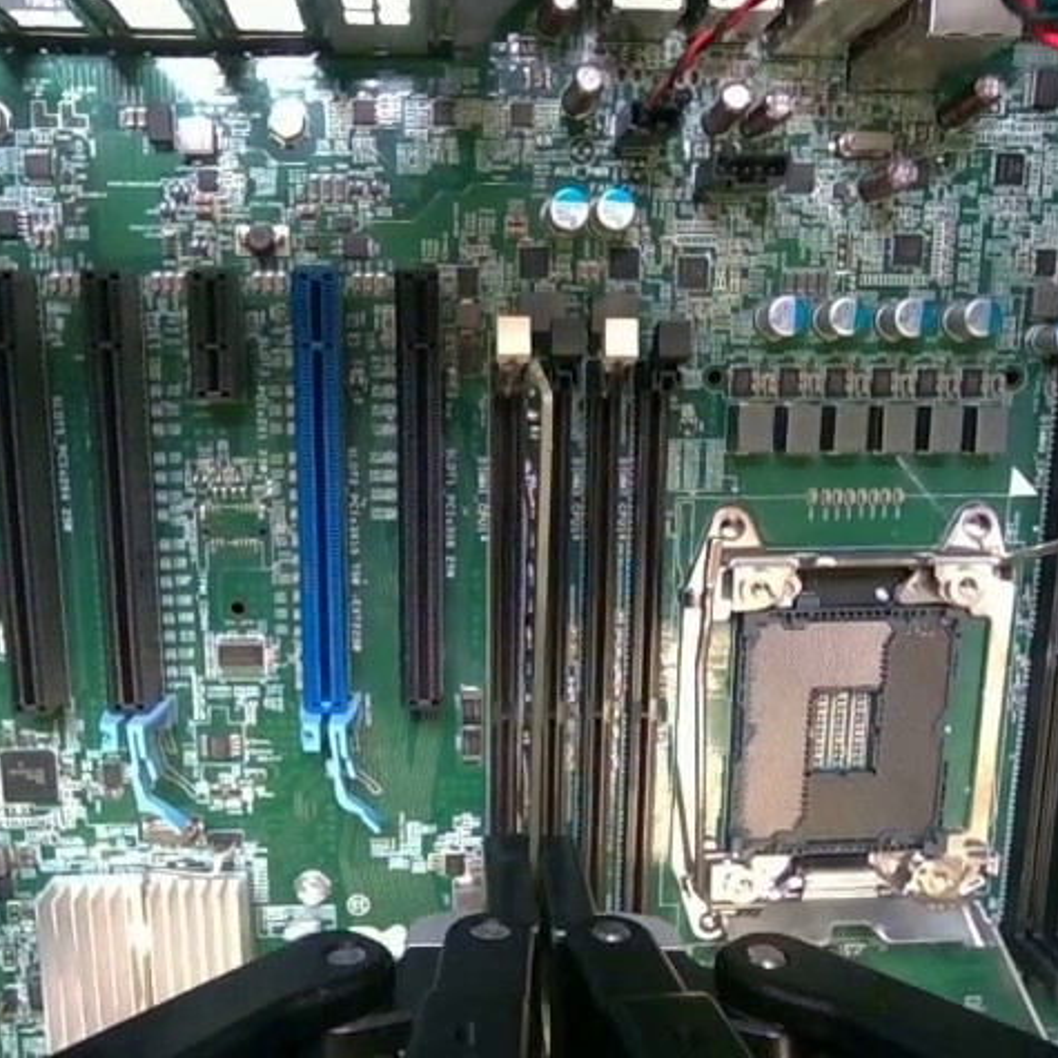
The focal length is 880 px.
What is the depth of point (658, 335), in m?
0.17
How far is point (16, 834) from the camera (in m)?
0.20
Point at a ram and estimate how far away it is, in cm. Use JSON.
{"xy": [544, 575], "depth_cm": 18.8}
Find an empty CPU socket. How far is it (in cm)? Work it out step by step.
Location: (851, 722)
Endpoints: (739, 724), (943, 737)
Span in the image = sqrt((943 - 739)^2 + (737 - 724)^2) = 204 px
Actual span ≈ 4.9 cm
Distance from the camera = focal length * actual span / span in the image = 880 * 4.9 / 204 = 21.1 cm
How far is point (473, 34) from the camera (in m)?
0.17
